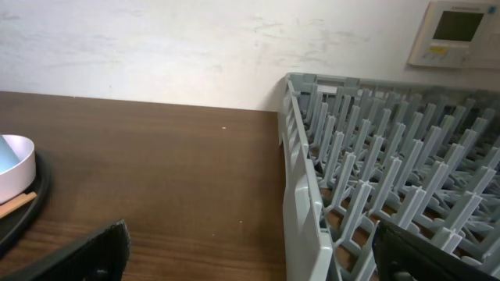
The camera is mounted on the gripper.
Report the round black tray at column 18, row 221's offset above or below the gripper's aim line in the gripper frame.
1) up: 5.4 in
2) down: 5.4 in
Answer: 2
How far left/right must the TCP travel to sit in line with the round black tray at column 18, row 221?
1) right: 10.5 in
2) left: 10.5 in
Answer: 2
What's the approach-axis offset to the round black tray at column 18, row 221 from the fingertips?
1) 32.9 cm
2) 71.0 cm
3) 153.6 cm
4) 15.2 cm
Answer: 4
